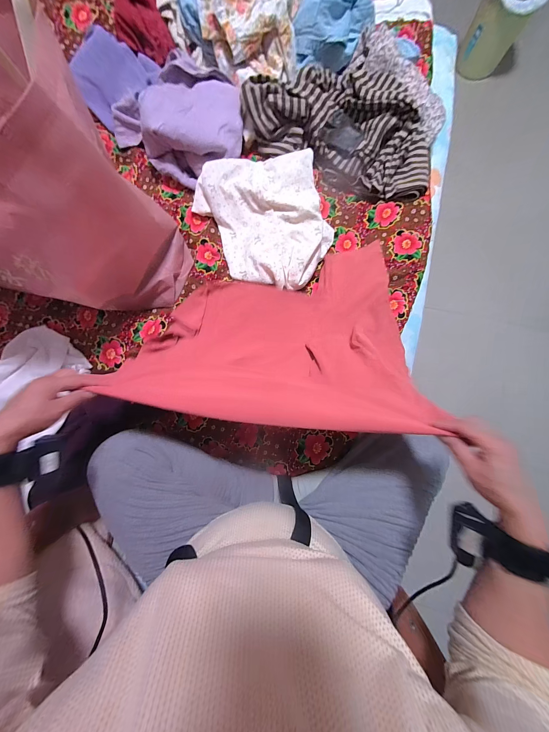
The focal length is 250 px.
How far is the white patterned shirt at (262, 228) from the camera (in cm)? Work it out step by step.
Edges: (191, 210), (320, 210)
True span ≈ 30.2 cm
Span in the image = 320 − 191 = 129 px
Distance = focal length × true span ÷ span in the image = 250 × 30.2 ÷ 129 = 58.5 cm
